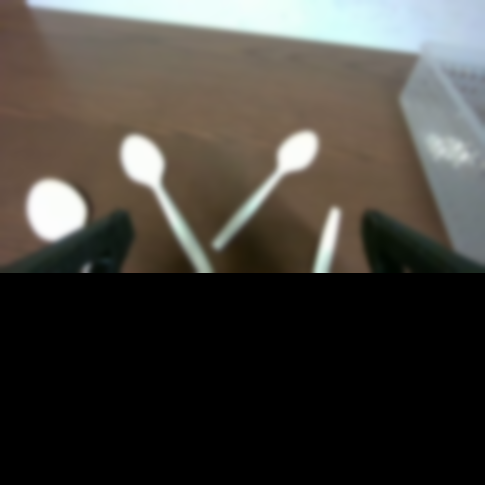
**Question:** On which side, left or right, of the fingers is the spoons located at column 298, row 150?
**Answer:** right

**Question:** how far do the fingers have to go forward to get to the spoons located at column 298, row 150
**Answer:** 17.3 cm

